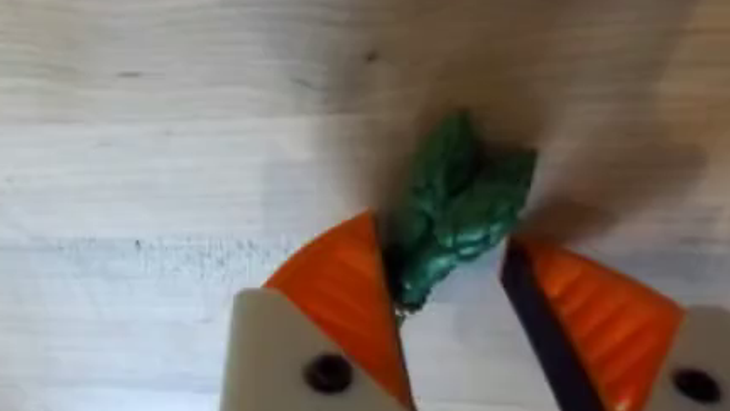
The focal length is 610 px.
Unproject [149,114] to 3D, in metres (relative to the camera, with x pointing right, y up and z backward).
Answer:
(-0.067, 0.028, -0.186)

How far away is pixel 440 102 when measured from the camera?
18.1 centimetres

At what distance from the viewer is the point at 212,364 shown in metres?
0.256

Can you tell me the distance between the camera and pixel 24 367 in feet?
0.904

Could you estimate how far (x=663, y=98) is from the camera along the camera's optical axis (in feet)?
0.566

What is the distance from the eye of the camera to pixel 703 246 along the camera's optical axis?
200mm

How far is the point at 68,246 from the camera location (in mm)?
221

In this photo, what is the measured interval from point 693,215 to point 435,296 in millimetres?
82

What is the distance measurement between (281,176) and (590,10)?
9.6 cm

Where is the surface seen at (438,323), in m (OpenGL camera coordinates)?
(0.027, -0.044, -0.228)

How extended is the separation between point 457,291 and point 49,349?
0.608ft

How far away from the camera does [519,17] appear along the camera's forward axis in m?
0.162

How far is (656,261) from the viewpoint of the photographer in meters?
0.204

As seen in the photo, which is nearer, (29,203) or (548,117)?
(548,117)

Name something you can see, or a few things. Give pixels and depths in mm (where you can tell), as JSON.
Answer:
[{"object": "green leafy vegetable", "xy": [457, 205]}, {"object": "counter", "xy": [14, 156], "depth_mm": 199}]

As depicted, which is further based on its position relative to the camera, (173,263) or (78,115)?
(173,263)

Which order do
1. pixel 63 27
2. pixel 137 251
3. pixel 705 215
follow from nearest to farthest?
1. pixel 63 27
2. pixel 705 215
3. pixel 137 251

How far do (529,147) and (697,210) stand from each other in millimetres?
54
